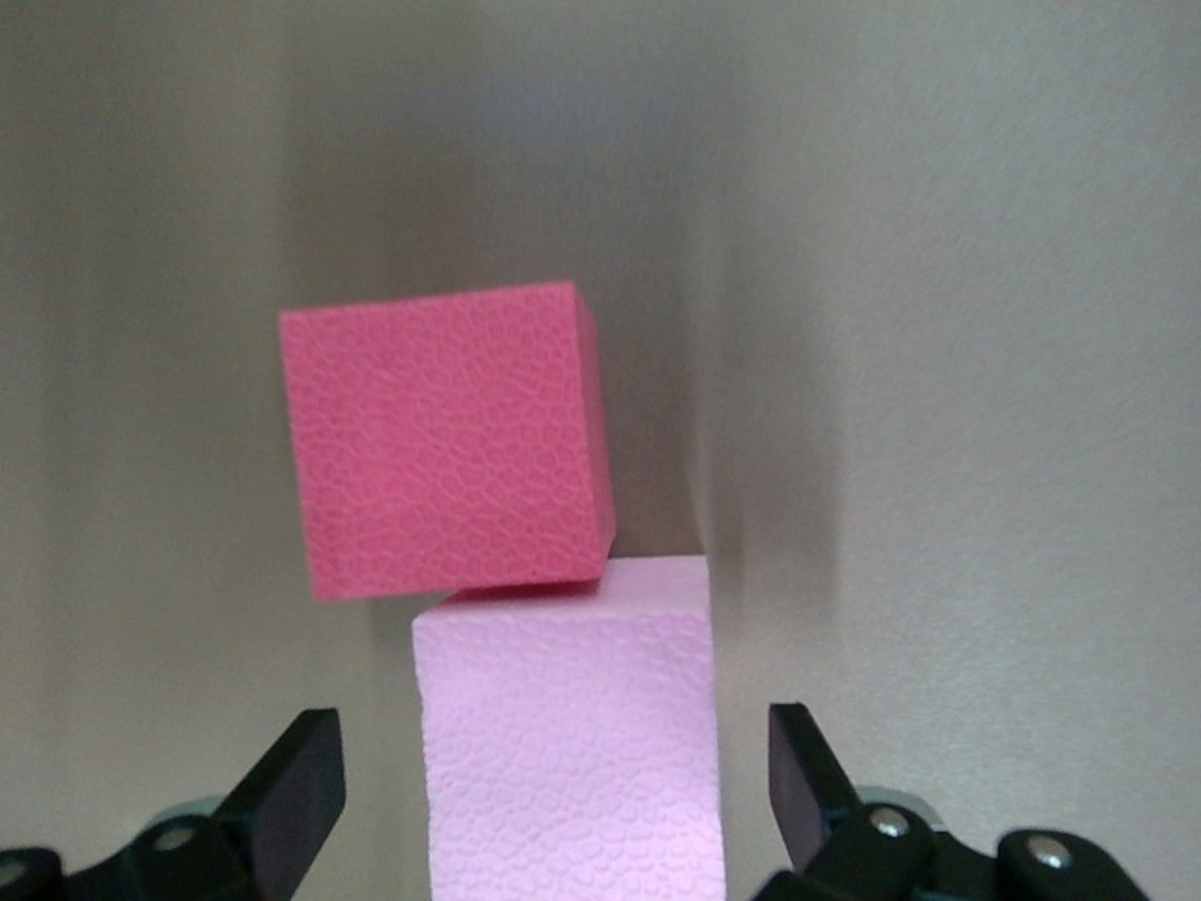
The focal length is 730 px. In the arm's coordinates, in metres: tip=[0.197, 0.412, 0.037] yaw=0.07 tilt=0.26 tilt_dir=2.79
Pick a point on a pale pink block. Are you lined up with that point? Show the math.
Pale pink block: pixel (569, 753)
Spot straight below the gripper: (556, 717)
Offset right in the picture ≈ 0.009 m
Offset up in the picture ≈ 0.001 m
Picture right, in the arm's axes = (cos(yaw), sin(yaw)) = (cos(0.07), sin(0.07)) = (0.998, 0.070)
Picture up, in the arm's axes = (-sin(yaw), cos(yaw)) = (-0.070, 0.998)
Move = offset right × picture right + offset up × picture up = 0.009 × (0.998, 0.070) + 0.001 × (-0.070, 0.998) = (0.009, 0.002) m
New position = tip + move = (0.197, 0.412) + (0.009, 0.002) = (0.206, 0.414) m
Distance to move = √(0.009² + 0.002²) = 0.009 m
Lined up (within 0.02 m)? 0.009 < 0.02, so yes
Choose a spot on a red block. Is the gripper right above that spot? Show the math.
Red block: pixel (449, 438)
Spot straight below the gripper: (556, 717)
Offset right in the picture ≈ -0.016 m
Offset up in the picture ≈ 0.063 m
Picture right, in the arm's axes = (cos(yaw), sin(yaw)) = (cos(0.07), sin(0.07)) = (0.998, 0.070)
Picture up, in the arm's axes = (-sin(yaw), cos(yaw)) = (-0.070, 0.998)
Move = offset right × picture right + offset up × picture up = -0.016 × (0.998, 0.070) + 0.063 × (-0.070, 0.998) = (-0.020, 0.062) m
New position = tip + move = (0.197, 0.412) + (-0.020, 0.062) = (0.177, 0.474) m
Distance to move = √((-0.020)² + 0.062²) = 0.065 m
Lined up (within 0.02 m)? 0.065 ≥ 0.02, so no
